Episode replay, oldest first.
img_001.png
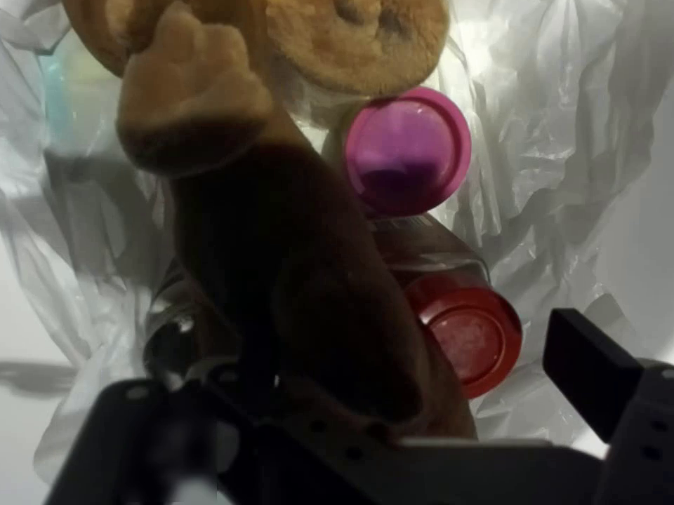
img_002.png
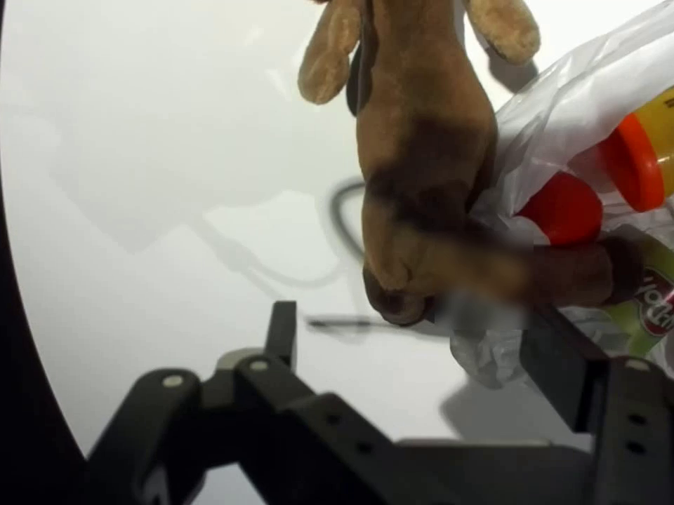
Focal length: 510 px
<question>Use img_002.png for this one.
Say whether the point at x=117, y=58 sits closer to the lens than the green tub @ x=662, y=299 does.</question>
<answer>No.</answer>
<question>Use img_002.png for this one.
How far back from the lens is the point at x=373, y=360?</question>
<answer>Around 358 mm.</answer>
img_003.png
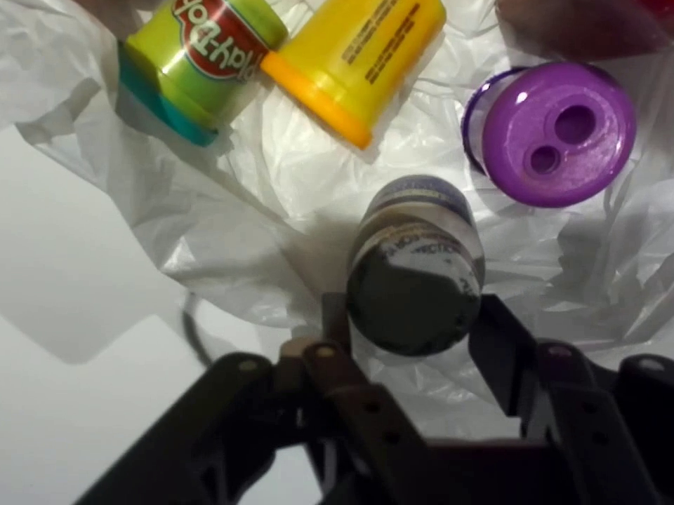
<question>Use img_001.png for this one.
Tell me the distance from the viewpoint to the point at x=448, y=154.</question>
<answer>212 mm, roughly.</answer>
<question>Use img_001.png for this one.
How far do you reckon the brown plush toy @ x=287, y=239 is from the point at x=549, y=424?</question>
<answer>About 208 mm.</answer>
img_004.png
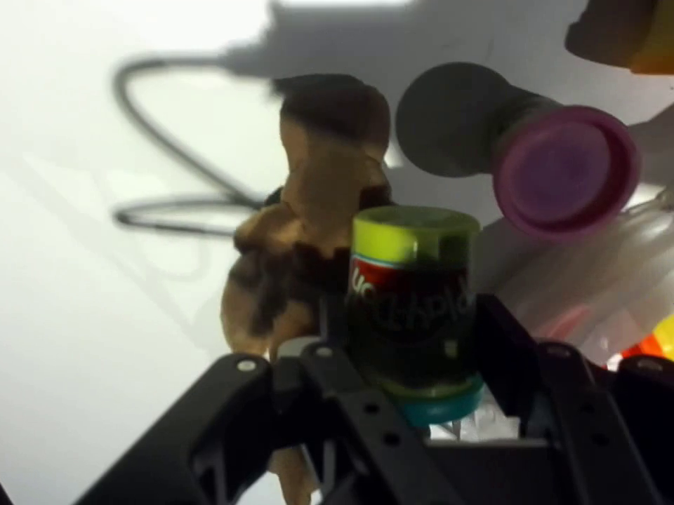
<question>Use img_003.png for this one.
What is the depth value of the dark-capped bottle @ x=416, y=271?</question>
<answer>The camera is 145 mm from the dark-capped bottle @ x=416, y=271.</answer>
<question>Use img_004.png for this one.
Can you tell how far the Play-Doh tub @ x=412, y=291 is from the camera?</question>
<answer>The depth is 148 mm.</answer>
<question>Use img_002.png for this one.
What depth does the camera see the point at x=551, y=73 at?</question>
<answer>The depth is 229 mm.</answer>
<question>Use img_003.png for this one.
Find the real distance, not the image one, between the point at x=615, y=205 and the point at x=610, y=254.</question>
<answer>20 mm or so.</answer>
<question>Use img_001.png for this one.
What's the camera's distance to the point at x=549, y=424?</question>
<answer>Estimated at 275 mm.</answer>
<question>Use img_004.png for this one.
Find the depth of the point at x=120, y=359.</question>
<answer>It's 343 mm away.</answer>
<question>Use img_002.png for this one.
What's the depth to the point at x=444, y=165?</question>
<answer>211 mm from the camera.</answer>
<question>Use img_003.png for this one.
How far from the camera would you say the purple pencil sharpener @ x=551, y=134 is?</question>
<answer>Estimated at 161 mm.</answer>
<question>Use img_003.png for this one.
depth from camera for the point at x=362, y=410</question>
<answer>95 mm from the camera.</answer>
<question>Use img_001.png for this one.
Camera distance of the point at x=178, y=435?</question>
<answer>It's about 108 mm away.</answer>
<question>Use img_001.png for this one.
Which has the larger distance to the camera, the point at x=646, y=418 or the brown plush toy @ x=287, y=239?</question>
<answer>The brown plush toy @ x=287, y=239, I'd say.</answer>
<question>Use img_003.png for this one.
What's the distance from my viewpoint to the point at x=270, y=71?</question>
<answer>About 182 mm.</answer>
